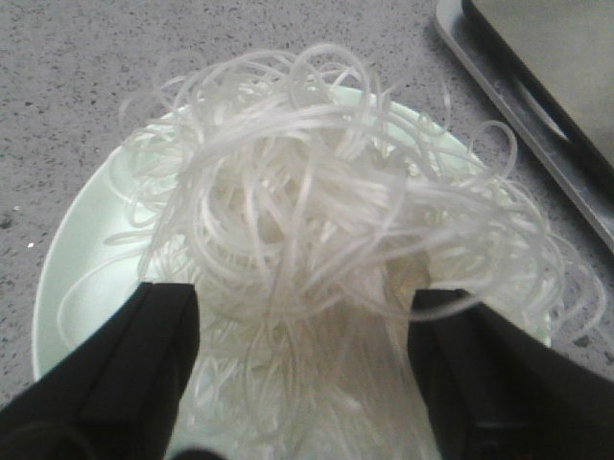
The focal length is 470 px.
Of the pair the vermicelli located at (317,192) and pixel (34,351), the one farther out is pixel (34,351).
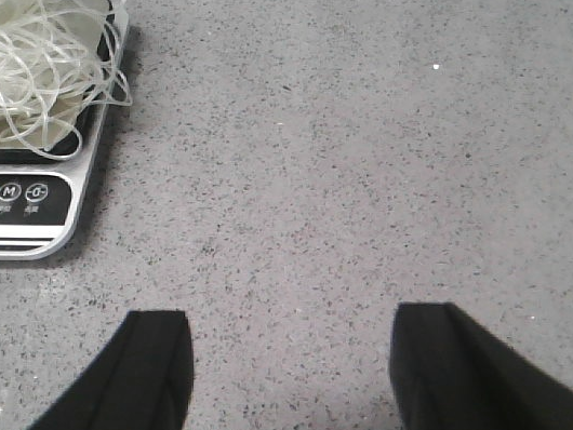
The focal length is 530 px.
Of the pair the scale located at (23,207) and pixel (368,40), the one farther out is pixel (368,40).
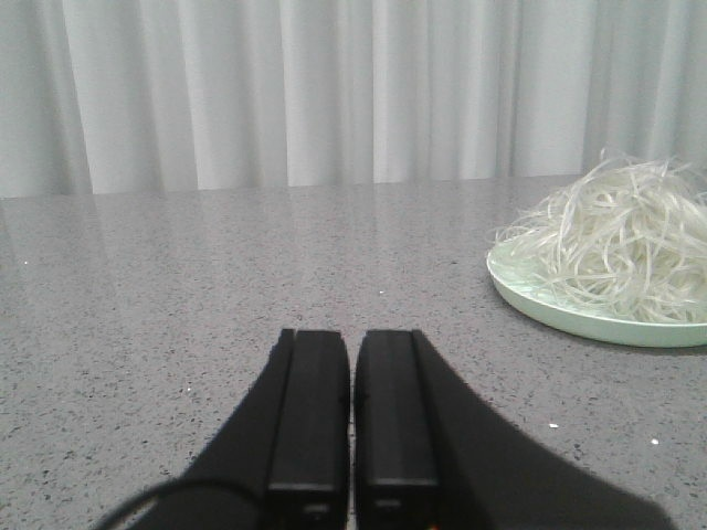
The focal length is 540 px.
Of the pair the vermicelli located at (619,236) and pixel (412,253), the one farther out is pixel (412,253).
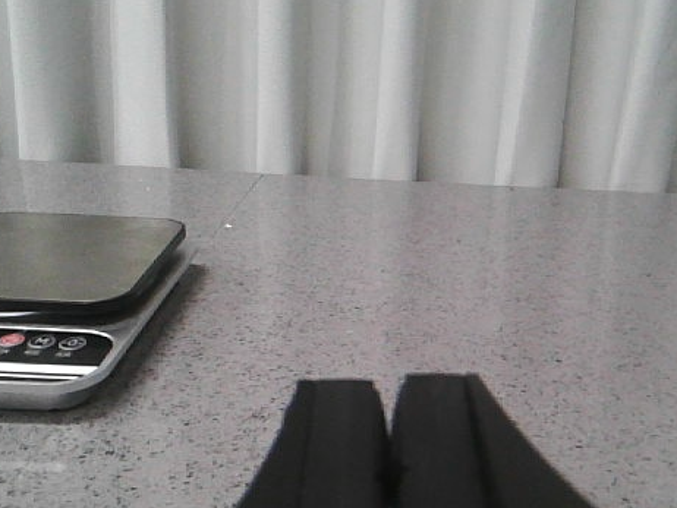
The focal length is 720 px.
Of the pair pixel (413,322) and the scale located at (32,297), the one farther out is pixel (413,322).
